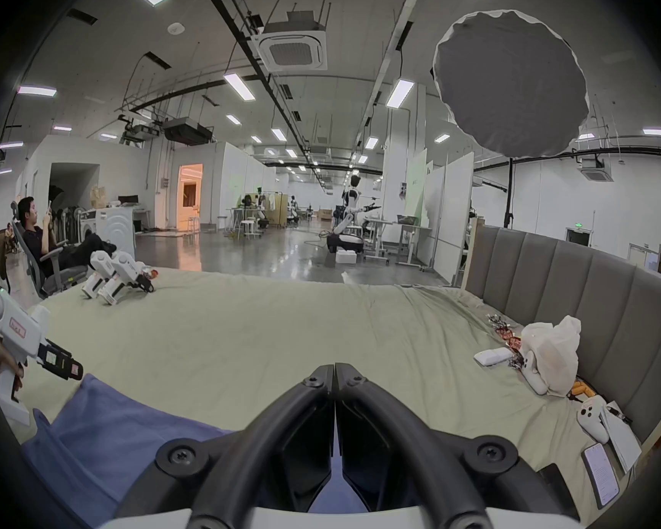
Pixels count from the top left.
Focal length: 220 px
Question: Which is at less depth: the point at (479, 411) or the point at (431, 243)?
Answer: The point at (479, 411)

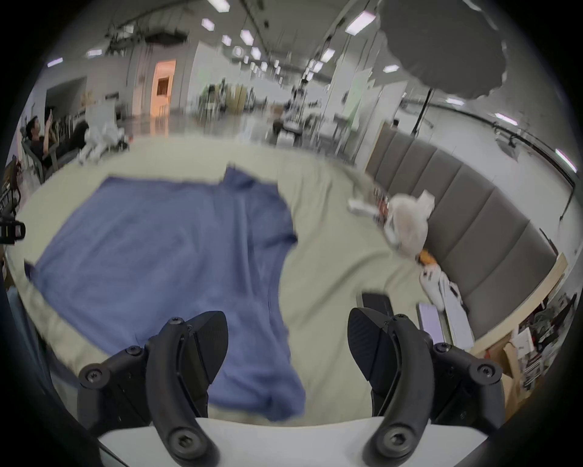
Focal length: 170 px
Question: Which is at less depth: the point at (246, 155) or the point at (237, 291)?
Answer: The point at (237, 291)

